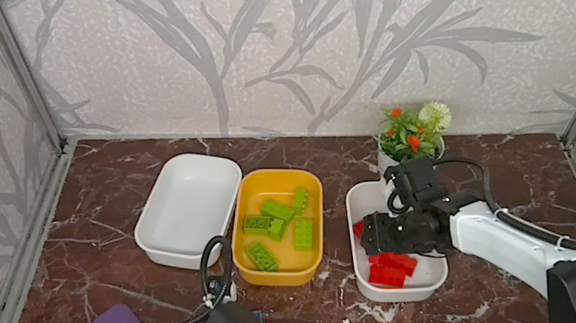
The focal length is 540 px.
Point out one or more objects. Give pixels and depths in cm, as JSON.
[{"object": "green lego brick", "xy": [304, 239], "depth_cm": 103.3}, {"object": "green lego brick", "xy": [284, 211], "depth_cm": 108.2}, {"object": "green lego brick", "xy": [264, 259], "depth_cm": 100.2}, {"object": "yellow rectangular bin", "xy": [279, 242], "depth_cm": 104.8}]
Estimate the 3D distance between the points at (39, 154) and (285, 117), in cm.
55.9
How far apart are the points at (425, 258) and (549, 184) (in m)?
0.353
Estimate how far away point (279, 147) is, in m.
1.222
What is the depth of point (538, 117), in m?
1.234
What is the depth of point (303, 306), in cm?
96.9
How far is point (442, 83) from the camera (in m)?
1.166
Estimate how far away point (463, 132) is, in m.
1.270
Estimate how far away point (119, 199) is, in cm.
112.8
